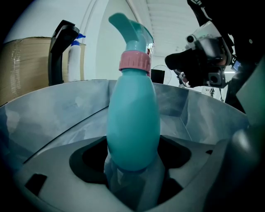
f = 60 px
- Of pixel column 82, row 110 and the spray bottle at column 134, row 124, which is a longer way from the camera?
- Pixel column 82, row 110
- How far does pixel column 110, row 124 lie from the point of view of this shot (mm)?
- Approximately 60 millimeters
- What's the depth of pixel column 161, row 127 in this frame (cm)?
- Approximately 18.1 centimeters
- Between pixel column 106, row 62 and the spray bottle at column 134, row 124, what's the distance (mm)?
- Approximately 800 millimeters
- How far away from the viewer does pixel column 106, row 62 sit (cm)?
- Approximately 59.8 centimeters
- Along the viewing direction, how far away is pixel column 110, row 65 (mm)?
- Approximately 677 millimeters
